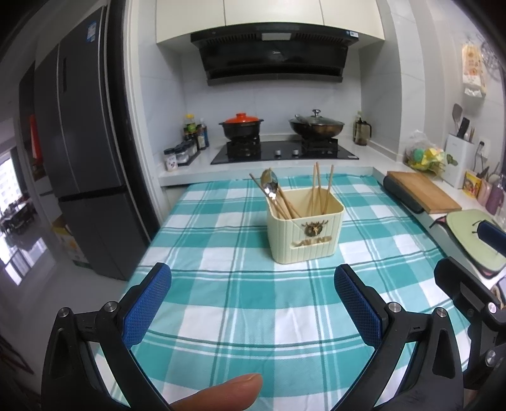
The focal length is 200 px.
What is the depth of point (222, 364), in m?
0.24
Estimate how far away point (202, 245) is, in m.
0.51
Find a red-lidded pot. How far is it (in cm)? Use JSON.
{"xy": [239, 126], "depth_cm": 94.4}
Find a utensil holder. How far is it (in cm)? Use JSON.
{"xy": [311, 237], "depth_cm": 39.4}
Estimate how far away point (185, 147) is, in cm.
95.0
